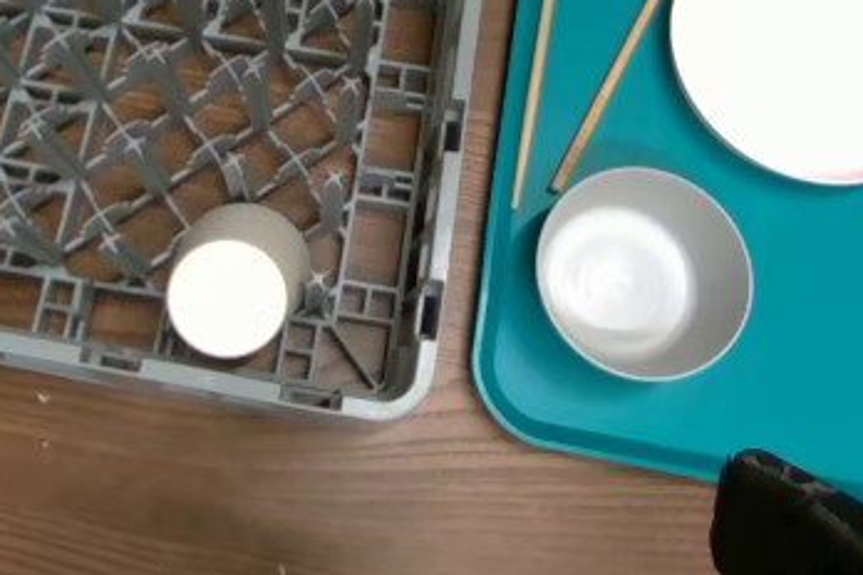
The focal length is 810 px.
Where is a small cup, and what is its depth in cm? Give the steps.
Pixel: (239, 273)
Edge pixels: (178, 261), (298, 301)
Size in the image = sqrt((298 - 178)^2 + (301 - 261)^2) = 126 px
Physical size ≈ 5.9 cm
Distance = focal length * physical size / size in the image = 810 * 5.9 / 126 = 37.9 cm
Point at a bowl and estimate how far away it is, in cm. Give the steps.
Pixel: (641, 266)
Edge pixels: (539, 275), (752, 275)
Size in the image = 752 - 539 = 213 px
Physical size ≈ 11.6 cm
Distance = focal length * physical size / size in the image = 810 * 11.6 / 213 = 44.1 cm
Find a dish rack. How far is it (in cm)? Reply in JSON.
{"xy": [45, 1], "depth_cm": 51.3}
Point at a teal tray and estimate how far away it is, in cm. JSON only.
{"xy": [851, 385], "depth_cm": 47.7}
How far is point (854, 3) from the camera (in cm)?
53.4
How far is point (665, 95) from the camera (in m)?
0.523
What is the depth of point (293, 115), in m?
0.506
